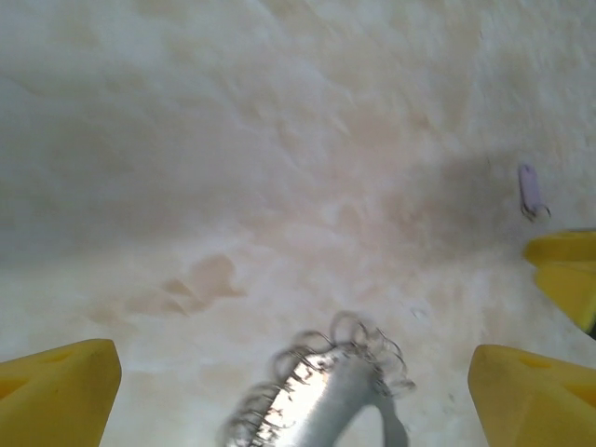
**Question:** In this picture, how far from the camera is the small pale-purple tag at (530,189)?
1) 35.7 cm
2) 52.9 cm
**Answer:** 1

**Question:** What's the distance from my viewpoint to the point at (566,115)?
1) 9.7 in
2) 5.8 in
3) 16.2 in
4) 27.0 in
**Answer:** 3

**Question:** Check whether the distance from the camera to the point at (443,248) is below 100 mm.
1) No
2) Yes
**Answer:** 1

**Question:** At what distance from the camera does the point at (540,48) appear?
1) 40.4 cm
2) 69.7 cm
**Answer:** 1

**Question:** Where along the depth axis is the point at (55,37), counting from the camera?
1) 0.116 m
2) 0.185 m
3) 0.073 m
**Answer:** 2

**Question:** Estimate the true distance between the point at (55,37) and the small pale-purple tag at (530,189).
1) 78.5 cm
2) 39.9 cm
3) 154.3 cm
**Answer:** 2

